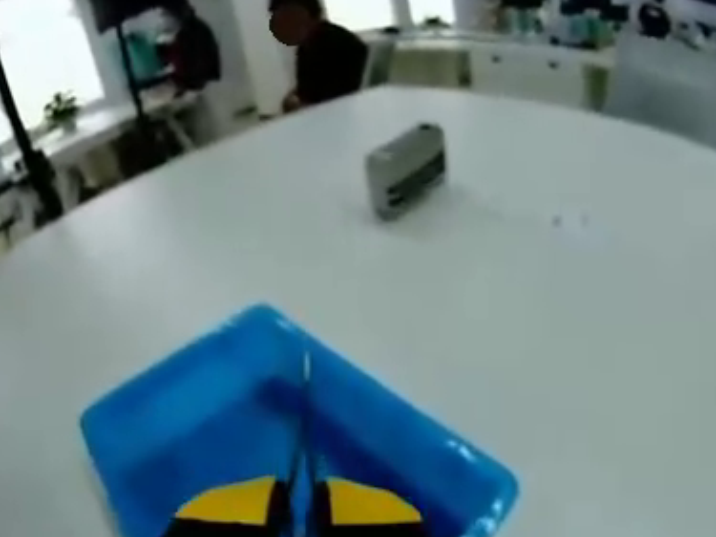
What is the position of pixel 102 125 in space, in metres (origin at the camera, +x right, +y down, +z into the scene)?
(-1.416, -0.840, 1.863)

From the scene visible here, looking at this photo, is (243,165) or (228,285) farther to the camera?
(243,165)

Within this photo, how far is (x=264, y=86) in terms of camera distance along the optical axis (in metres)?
3.704

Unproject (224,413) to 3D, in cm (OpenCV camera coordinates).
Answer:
(-7.7, 8.6, 21.9)

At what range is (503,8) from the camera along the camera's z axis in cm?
388.5

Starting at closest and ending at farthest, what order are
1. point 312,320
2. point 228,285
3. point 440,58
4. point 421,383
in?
point 421,383
point 312,320
point 228,285
point 440,58

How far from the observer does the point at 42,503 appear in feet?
0.523

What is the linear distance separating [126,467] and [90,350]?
0.146 m

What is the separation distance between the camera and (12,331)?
1.016 feet

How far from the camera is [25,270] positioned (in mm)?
425

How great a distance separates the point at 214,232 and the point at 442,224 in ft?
0.803

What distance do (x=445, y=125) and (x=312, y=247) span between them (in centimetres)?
43.8

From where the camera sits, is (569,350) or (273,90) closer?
(569,350)

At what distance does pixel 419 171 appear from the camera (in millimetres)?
409

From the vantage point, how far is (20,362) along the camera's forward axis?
10.64 inches

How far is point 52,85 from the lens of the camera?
274.9 centimetres

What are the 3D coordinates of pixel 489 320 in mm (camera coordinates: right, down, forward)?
(93, 35, 272)

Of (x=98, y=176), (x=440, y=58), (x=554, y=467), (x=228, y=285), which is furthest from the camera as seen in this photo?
(x=440, y=58)

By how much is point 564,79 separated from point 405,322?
89.49 inches

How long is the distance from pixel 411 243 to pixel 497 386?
171 millimetres

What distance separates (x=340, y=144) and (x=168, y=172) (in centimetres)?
31.3

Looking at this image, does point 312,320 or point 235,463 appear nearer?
point 235,463

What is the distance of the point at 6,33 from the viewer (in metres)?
2.188
